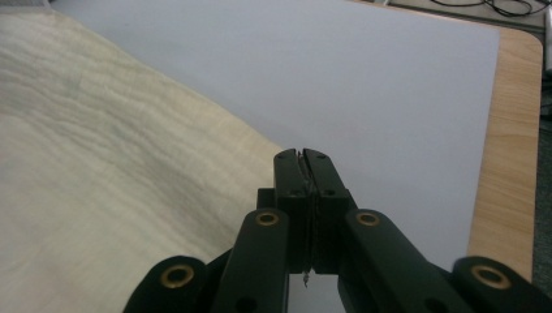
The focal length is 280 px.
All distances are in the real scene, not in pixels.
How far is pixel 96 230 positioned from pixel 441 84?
27.0 cm

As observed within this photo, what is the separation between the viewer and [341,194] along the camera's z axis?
3.18 inches

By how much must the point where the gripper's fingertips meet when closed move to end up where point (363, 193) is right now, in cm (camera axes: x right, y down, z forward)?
(4.7, 1.7, 6.6)

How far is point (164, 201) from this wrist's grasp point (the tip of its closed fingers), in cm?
11.1

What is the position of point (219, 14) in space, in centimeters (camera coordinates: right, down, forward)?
(-6.2, -15.5, 31.0)

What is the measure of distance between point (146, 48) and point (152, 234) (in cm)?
20.0

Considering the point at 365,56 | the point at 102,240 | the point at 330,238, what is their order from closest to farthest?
the point at 330,238 → the point at 102,240 → the point at 365,56

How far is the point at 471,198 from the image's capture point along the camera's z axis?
17.1cm

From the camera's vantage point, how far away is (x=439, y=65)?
0.234 m

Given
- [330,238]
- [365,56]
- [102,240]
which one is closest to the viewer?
[330,238]

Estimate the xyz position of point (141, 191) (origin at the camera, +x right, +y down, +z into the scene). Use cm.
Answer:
(-9.0, 2.3, 18.9)

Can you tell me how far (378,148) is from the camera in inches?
7.73

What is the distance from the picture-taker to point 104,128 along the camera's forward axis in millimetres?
212

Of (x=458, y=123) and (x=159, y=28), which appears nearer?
(x=458, y=123)

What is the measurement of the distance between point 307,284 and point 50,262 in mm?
155

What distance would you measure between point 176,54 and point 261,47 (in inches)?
3.30

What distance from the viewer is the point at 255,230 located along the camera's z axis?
69mm

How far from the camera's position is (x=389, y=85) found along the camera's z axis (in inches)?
8.93

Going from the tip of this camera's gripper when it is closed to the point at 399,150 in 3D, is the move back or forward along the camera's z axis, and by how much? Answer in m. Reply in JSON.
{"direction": "forward", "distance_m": 0.081}

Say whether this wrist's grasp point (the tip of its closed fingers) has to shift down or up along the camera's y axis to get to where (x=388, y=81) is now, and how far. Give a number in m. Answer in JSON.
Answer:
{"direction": "up", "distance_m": 0.067}

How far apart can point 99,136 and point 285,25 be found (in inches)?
7.89

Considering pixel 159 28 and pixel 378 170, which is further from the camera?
pixel 159 28

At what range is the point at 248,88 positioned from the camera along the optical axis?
24.1 cm

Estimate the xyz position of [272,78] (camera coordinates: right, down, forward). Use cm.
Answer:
(-0.2, -6.7, 24.5)

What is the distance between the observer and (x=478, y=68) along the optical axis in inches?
9.04

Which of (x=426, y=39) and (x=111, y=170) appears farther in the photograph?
(x=426, y=39)

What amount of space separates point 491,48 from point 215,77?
24.0 cm
